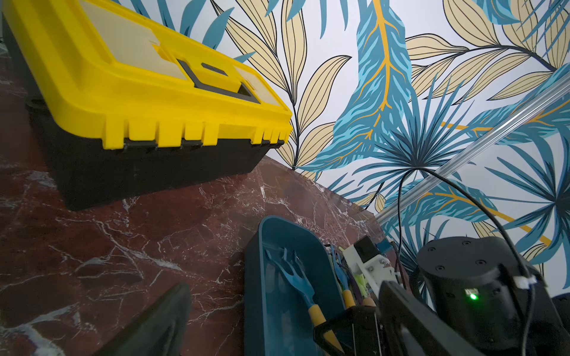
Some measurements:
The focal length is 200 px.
Pulling the toolbox at <154, 92> to centre it in the picture: is the trailing edge its right or left side?
=> left
If the camera had to dodge the toolbox at <154, 92>, which way should it dodge, left or right?
=> right
